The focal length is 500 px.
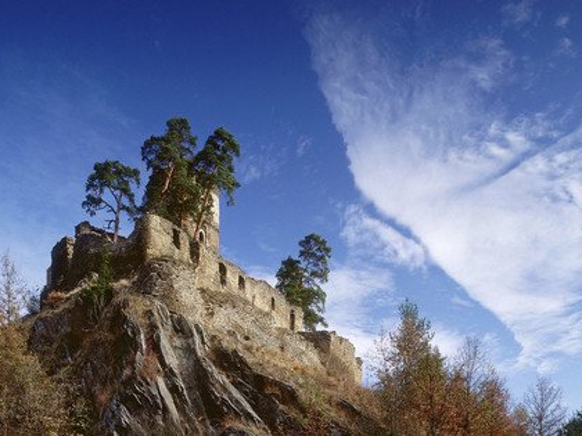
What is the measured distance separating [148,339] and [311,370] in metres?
14.3

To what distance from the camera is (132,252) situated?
34647 millimetres

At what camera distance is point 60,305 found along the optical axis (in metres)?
33.0

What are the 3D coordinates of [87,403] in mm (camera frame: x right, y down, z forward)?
(-10948, 10017, 26579)

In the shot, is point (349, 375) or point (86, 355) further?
point (349, 375)

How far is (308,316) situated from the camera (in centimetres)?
5489

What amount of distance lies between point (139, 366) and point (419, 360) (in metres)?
17.9

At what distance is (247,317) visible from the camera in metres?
37.4

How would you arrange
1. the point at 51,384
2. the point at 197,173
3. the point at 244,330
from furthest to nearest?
the point at 197,173, the point at 244,330, the point at 51,384

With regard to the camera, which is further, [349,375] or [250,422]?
[349,375]

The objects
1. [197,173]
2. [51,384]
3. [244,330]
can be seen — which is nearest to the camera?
[51,384]

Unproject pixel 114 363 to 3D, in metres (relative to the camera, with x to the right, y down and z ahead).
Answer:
(-9.79, 8.07, 27.39)

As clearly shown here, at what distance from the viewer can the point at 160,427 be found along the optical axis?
25.1 m

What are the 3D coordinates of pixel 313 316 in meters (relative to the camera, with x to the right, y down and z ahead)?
(2.44, 10.73, 54.99)

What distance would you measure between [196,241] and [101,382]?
14.4 m

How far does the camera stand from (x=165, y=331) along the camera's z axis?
29365 mm

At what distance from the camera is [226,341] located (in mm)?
32943

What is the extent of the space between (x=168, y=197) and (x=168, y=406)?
2119cm

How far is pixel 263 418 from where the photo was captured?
28.8 meters

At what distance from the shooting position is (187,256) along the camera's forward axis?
37.2m

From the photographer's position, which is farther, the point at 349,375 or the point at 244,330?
the point at 349,375

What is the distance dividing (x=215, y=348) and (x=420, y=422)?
13.6 m

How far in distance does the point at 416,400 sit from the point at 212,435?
1329 centimetres
